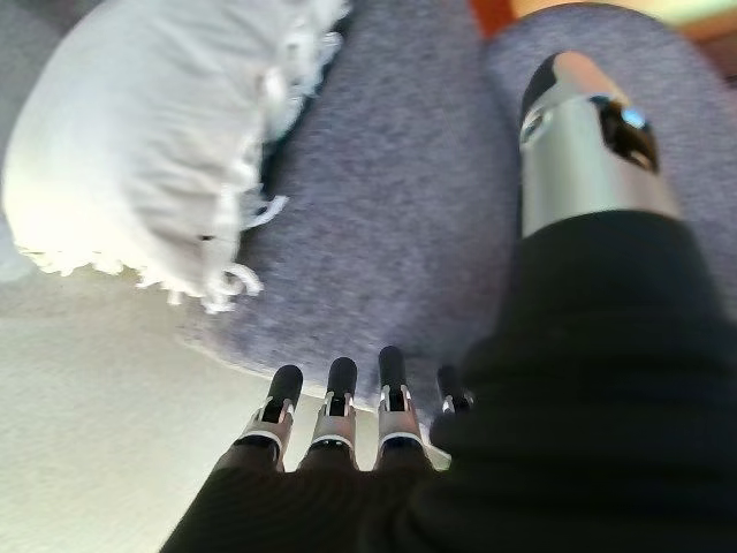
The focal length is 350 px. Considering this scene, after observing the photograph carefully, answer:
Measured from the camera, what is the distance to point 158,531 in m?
0.630

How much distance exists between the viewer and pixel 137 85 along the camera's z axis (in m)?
0.291

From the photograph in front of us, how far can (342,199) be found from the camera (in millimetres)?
366

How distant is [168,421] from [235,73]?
1.917 ft

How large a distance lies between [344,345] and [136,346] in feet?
1.344

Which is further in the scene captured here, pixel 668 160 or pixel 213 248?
pixel 668 160

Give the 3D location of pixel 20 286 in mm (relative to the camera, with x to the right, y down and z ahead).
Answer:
(-475, 7, 481)

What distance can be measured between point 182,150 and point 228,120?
0.050 m

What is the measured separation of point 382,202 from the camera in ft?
1.311

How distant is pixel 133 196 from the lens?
0.278 m

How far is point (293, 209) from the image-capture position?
13.26 inches

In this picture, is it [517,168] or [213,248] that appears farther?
[517,168]

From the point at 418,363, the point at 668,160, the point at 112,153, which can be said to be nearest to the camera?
the point at 112,153

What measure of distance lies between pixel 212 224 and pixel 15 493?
0.538 meters

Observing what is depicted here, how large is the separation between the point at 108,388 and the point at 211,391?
0.166m

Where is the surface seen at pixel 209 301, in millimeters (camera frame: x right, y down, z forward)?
(-140, 18, 314)

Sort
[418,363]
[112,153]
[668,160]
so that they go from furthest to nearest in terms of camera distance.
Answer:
[668,160] > [418,363] > [112,153]

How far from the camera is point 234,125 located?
31.5 cm

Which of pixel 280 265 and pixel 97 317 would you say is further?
pixel 97 317

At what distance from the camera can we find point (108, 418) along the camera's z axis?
1.849ft

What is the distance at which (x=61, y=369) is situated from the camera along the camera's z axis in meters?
0.518

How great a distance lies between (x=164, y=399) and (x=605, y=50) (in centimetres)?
91.6

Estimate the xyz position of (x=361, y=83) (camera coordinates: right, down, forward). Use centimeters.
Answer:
(-0.6, -21.6, 38.6)
